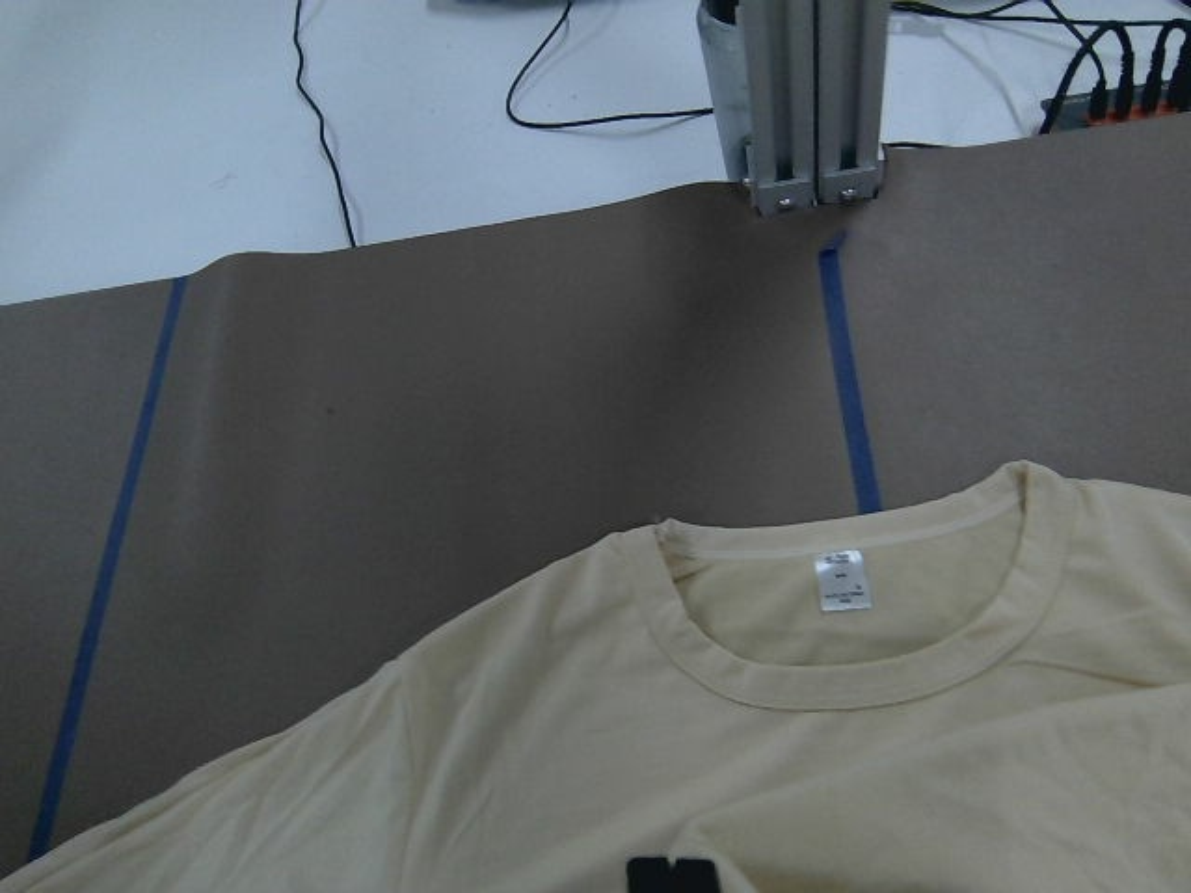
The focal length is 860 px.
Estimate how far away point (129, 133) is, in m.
0.817
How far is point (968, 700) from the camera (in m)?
0.343
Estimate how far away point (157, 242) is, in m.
0.737
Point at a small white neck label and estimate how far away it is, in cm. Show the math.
Location: (838, 568)
Edge pixels: (838, 551), (847, 610)
Size in the image = √((847 - 838)² + (610 - 551)²) = 60 px
True size ≈ 2.6 cm
Distance from the camera = focal length × true size / size in the image = 860 × 2.6 / 60 = 37.3 cm
